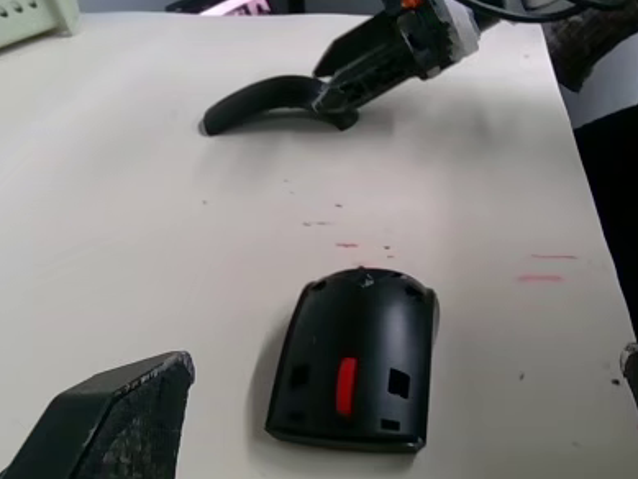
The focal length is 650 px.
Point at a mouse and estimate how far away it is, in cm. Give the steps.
Pixel: (353, 378)
Edges: (281, 351), (430, 366)
Size in pixels = sqrt((430 - 281)**2 + (366 - 351)**2) = 150 px
Physical size ~ 5.6 cm
Depth = focal length * physical size / size in pixels = 650 * 5.6 / 150 = 24.3 cm
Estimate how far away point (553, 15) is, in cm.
38.9
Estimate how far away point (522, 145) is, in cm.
42.4
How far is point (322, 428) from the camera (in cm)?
21.7
